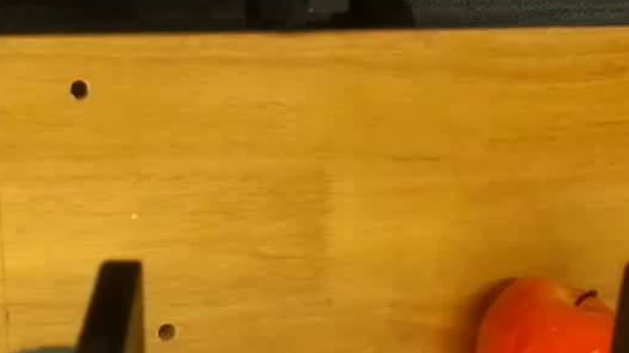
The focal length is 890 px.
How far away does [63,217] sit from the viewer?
422 mm

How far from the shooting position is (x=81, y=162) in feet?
1.375

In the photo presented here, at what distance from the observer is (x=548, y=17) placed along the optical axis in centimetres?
136.7

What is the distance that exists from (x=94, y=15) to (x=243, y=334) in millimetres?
668

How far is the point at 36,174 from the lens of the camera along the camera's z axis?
414mm

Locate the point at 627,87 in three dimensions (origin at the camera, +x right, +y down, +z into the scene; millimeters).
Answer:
(165, -48, 495)

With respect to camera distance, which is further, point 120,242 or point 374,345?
point 374,345

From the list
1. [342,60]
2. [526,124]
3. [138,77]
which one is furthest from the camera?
[526,124]

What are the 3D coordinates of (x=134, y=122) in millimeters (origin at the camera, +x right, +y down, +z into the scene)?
(-87, -26, 423)

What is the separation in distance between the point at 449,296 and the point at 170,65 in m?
0.197

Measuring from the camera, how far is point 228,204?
0.444 meters

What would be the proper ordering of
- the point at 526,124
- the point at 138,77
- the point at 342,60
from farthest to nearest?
the point at 526,124 > the point at 342,60 > the point at 138,77

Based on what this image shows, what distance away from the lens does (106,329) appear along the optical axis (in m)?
0.126

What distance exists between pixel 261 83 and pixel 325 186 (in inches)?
2.49

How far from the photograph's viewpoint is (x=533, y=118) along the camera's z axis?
483 mm

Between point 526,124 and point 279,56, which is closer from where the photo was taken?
point 279,56

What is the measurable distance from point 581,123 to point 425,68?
3.75 inches

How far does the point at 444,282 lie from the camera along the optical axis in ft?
1.601

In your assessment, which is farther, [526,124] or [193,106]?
[526,124]

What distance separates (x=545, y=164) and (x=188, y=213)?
0.636 feet

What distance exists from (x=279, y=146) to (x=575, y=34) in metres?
0.167

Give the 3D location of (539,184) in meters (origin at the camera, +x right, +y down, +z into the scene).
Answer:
(0.119, 0.005, 0.492)

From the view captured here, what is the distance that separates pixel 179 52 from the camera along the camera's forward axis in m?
0.422
